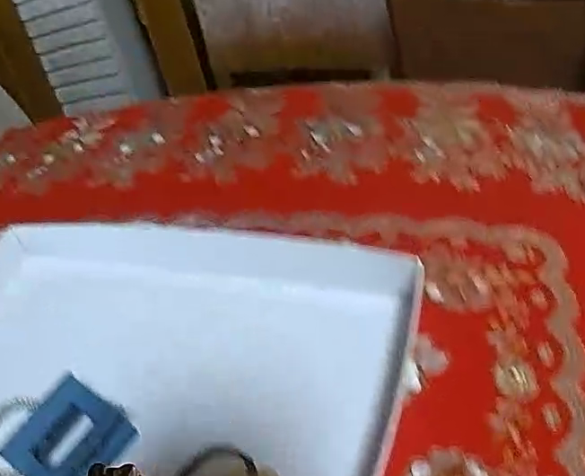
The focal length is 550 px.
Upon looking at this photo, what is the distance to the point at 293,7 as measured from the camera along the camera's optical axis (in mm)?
966

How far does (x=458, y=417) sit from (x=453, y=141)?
29.6 cm

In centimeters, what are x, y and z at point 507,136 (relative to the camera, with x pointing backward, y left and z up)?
(-50.8, -21.0, 10.6)

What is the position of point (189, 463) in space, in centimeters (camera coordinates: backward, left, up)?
(-27.5, 5.4, -12.0)

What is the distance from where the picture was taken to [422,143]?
1.671 ft

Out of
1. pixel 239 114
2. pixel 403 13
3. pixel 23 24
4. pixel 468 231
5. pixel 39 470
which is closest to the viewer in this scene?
pixel 39 470

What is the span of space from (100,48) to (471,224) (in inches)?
38.66

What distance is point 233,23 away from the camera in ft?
3.30

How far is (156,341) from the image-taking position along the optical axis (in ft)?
1.15

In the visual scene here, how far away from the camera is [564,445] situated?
26.4cm

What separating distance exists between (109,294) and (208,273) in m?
0.08

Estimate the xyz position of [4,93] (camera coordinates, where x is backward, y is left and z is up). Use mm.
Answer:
(-937, 524, 304)

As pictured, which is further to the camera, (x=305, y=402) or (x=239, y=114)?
(x=239, y=114)

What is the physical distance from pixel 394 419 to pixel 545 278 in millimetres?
180

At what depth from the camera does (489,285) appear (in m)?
0.36

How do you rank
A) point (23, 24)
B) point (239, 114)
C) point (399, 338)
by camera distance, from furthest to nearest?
point (23, 24) → point (239, 114) → point (399, 338)

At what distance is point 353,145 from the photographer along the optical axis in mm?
516

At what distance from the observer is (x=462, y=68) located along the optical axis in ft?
2.94

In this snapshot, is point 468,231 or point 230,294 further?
point 468,231

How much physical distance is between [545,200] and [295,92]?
30.9 centimetres

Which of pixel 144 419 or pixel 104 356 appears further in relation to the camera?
pixel 104 356

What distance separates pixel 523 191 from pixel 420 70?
0.53 meters

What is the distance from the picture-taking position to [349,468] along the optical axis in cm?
26.7
